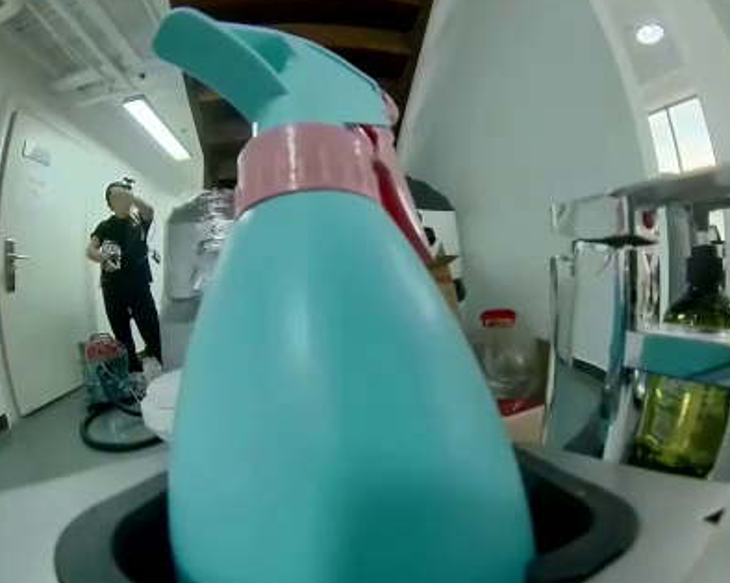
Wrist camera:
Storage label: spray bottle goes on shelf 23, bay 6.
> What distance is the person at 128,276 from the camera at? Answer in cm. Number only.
173.0
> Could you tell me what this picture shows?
A large teal spray bottle with a pink collar and trigger stands close to the camera in a white room, with a person in dark clothes near a door behind it.
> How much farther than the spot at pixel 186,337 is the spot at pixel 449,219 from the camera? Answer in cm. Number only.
18.7
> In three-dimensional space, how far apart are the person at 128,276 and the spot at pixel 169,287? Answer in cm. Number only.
125.4
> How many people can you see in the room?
There is one person in the room.
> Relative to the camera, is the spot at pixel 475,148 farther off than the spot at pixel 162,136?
No
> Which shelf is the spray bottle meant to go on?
The spray bottle goes on shelf 23.
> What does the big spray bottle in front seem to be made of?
Smooth, glossy plastic.
